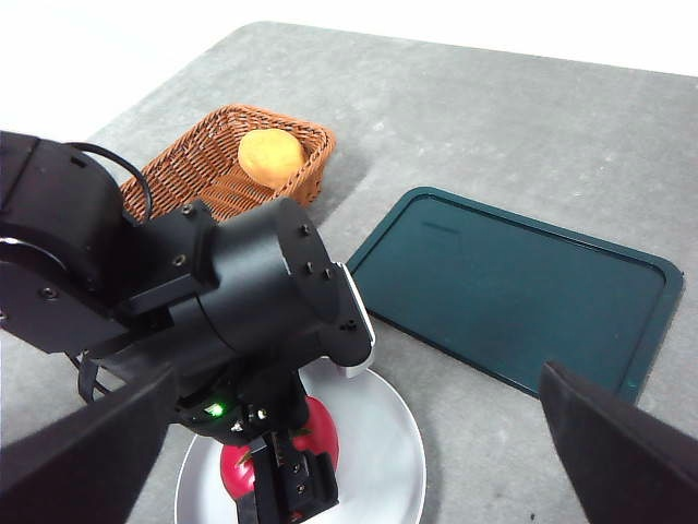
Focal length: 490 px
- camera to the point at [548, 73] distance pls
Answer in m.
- About 0.622 m from the camera.
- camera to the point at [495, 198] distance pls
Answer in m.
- About 0.507 m from the camera.
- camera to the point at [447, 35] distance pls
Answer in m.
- About 0.715 m from the camera.
